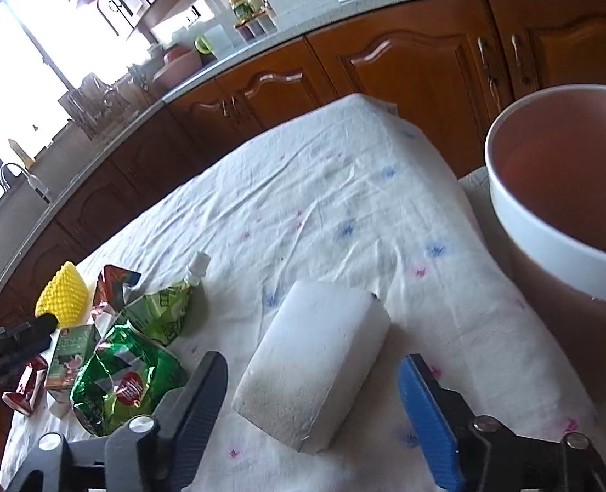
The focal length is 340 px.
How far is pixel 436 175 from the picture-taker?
0.242m

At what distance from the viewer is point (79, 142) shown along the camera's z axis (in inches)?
57.76

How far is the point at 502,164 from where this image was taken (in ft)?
0.686

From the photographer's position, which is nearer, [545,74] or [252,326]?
[252,326]

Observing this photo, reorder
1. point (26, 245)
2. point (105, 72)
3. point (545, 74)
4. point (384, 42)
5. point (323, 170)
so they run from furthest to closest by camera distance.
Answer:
point (105, 72) > point (26, 245) > point (384, 42) > point (545, 74) > point (323, 170)

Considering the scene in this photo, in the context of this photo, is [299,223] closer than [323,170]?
Yes

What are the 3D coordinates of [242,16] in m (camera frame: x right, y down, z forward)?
(-0.282, -1.069, 1.287)

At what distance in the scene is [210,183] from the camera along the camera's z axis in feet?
1.498

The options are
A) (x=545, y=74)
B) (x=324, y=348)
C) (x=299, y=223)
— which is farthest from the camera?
(x=545, y=74)

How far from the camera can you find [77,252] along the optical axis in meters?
1.193

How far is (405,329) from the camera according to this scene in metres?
0.163

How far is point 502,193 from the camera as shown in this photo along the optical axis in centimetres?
16.5

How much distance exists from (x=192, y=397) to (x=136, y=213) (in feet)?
4.836

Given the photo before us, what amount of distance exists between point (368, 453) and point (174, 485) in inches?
3.79

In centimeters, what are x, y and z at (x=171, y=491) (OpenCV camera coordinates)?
(-3.1, 5.5, 5.8)

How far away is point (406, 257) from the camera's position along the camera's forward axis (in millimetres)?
196

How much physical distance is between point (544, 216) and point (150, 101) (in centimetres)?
189.8

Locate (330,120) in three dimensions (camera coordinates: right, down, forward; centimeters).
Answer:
(3.2, -14.9, 38.2)

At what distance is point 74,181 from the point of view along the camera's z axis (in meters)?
1.200

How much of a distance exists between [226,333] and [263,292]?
0.040m

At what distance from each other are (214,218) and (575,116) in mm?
381

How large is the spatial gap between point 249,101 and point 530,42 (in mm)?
871

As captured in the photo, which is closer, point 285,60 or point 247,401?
point 247,401
